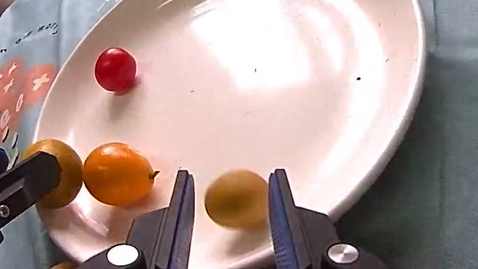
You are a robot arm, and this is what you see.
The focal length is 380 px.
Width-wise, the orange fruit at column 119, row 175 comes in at four centimetres.
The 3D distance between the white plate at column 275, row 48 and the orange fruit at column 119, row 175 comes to twelve centimetres.
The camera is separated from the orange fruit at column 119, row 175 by nineteen centimetres.
